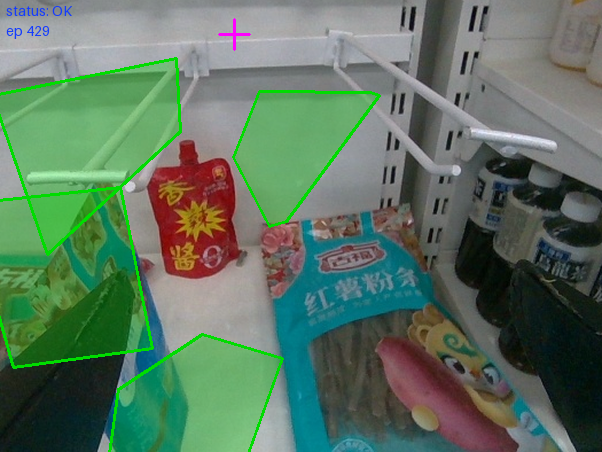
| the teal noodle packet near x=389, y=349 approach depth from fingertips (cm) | 20.5 |
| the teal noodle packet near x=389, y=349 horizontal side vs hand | right |
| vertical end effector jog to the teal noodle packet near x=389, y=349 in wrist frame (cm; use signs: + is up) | -26.1 |
